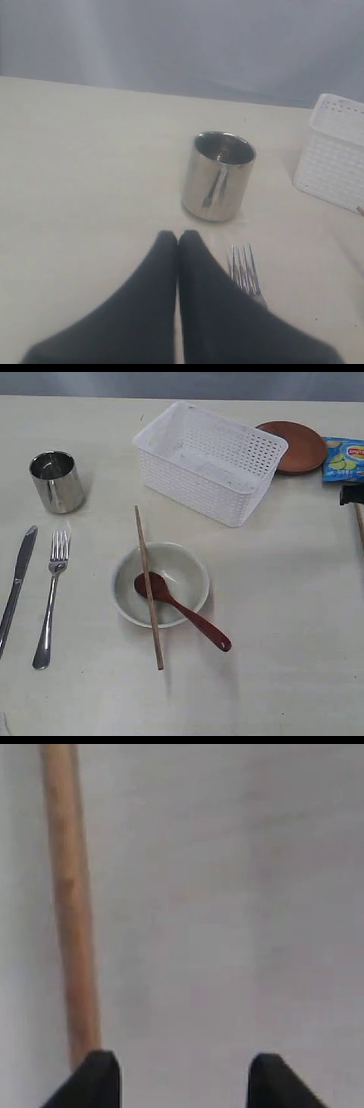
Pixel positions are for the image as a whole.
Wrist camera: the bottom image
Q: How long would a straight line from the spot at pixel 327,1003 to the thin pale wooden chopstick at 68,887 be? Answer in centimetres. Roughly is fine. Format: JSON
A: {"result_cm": 7}
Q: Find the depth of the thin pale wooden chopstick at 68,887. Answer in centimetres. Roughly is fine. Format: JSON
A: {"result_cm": 14}
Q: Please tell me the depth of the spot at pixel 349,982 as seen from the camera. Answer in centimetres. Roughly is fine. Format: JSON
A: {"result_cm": 15}
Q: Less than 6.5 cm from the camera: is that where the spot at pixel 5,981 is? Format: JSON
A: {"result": false}
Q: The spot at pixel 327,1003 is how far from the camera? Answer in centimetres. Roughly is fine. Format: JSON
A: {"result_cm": 15}
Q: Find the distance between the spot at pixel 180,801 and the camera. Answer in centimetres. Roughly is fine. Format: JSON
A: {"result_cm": 14}
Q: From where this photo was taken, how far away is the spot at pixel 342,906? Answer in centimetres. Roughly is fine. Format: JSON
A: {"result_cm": 15}
